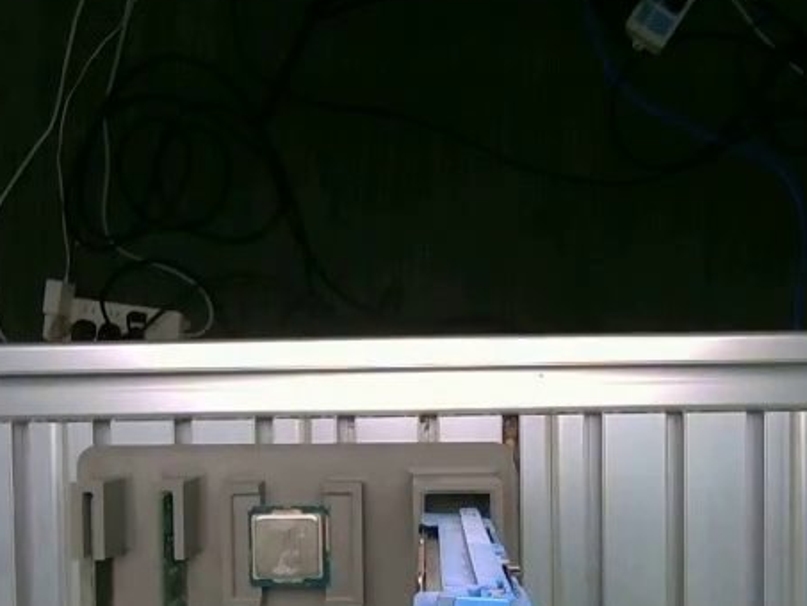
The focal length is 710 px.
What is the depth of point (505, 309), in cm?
117.9
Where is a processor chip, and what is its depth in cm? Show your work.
Pixel: (287, 535)
Endpoints: (288, 508), (288, 585)
Apparent size = 585 - 508 = 77 px
Real size ≈ 3.5 cm
Distance from the camera = focal length · real size / apparent size = 710 · 3.5 / 77 = 32.3 cm
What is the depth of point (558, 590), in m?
0.35
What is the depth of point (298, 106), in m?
1.17
